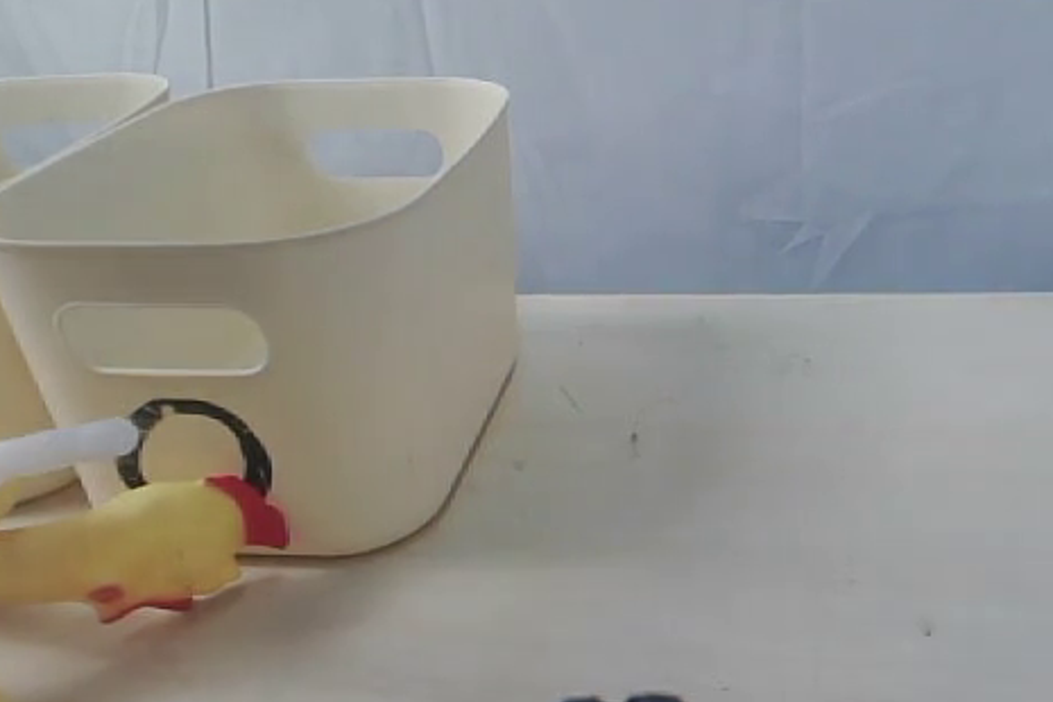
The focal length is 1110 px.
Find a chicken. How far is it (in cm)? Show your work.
Pixel: (161, 544)
Edges: (82, 514), (101, 619)
Apparent span = √((101 - 82)² + (619 - 514)²) = 107 px
Real span ≈ 4.1 cm
Distance from the camera = focal length · real span / apparent span = 1110 · 4.1 / 107 = 42.5 cm
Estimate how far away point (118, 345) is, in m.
0.419
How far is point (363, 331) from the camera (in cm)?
41.0
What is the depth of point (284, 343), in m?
0.399
